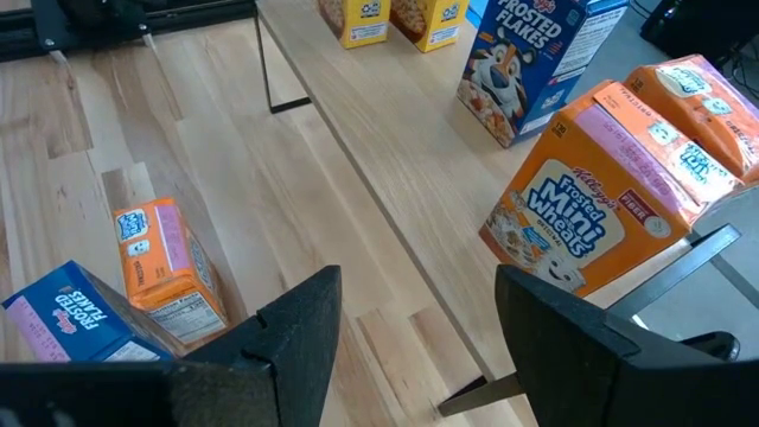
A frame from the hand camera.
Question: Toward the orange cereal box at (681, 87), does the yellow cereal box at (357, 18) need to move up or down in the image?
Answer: Down.

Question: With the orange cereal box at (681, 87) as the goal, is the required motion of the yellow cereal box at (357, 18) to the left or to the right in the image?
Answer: Right.

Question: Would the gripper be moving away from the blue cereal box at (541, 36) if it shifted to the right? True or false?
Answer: False.

